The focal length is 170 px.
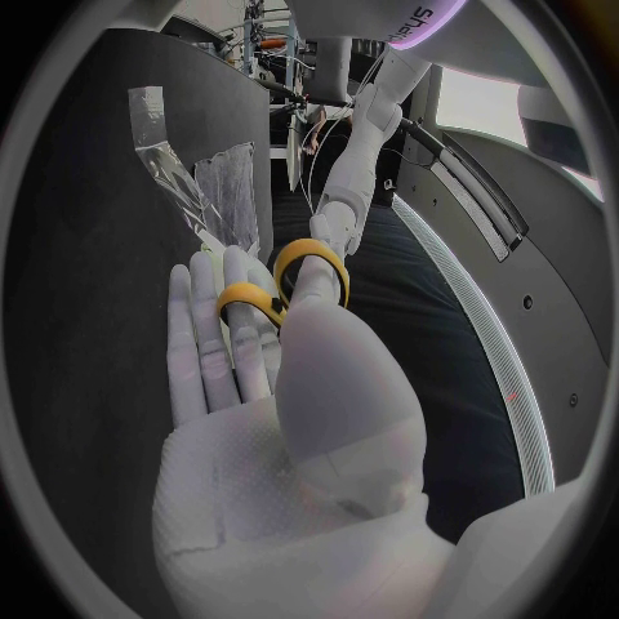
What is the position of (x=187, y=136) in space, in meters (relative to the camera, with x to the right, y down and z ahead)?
(-0.193, -0.228, 0.192)

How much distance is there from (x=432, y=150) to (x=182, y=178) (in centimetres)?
75.5

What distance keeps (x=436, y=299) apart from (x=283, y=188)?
2.398m

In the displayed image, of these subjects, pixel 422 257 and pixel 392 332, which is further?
pixel 422 257

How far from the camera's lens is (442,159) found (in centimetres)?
41.1

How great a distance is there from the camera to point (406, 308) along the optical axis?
1.212 m

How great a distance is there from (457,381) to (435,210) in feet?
5.060

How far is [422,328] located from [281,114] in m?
2.016

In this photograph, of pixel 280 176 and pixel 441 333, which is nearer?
pixel 441 333

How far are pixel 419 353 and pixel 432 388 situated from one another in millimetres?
208

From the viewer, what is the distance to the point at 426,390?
33.25 inches

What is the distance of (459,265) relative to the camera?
1.239m

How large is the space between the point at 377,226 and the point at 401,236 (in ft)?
1.083

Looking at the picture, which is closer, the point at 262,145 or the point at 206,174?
the point at 206,174

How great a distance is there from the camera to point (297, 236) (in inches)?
64.72

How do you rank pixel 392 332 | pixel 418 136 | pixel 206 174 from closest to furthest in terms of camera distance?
pixel 206 174 < pixel 418 136 < pixel 392 332

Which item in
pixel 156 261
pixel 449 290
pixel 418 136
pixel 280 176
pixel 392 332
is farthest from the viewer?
pixel 280 176

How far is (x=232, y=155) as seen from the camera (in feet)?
1.116

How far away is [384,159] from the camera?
2.119 m

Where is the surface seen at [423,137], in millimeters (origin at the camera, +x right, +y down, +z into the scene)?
(445, -514, 437)

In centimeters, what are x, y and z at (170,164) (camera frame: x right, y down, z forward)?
(-18.3, -15.7, 16.3)

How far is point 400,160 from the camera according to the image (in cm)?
209.3

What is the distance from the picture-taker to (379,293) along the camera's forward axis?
1.286m
